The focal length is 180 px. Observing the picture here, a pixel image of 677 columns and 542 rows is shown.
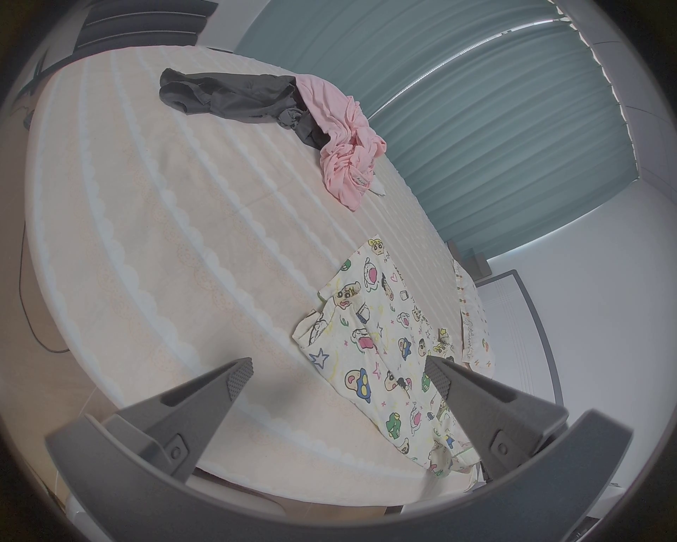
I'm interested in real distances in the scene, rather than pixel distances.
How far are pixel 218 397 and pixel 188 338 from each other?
104 millimetres

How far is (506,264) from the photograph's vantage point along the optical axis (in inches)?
50.33

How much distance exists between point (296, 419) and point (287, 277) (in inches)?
6.59

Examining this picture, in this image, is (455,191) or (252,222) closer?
(252,222)

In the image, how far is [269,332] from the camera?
184mm

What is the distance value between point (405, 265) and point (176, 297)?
521 millimetres

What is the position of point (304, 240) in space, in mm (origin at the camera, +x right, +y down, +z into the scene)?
(-51, -47, 276)

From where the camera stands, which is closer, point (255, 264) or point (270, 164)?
point (255, 264)

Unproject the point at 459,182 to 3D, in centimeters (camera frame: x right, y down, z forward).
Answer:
(98.9, -72.0, 122.5)

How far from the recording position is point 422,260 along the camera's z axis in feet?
2.215

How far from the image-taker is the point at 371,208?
0.508 meters

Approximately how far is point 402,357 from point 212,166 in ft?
1.528

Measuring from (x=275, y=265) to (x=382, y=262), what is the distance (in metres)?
0.256

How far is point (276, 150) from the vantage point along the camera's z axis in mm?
314

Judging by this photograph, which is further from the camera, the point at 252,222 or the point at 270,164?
the point at 270,164

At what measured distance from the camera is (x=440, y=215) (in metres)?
1.466

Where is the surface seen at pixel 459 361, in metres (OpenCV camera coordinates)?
(0.495, 0.367, 0.610)

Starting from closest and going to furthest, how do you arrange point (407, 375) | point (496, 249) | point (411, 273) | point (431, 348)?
point (407, 375) → point (431, 348) → point (411, 273) → point (496, 249)

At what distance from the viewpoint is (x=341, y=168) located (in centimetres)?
36.6

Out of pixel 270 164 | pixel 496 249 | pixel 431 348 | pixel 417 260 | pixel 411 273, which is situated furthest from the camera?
pixel 496 249

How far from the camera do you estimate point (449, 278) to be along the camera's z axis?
0.923m

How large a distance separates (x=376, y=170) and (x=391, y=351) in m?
0.733

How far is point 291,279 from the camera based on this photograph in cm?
23.2
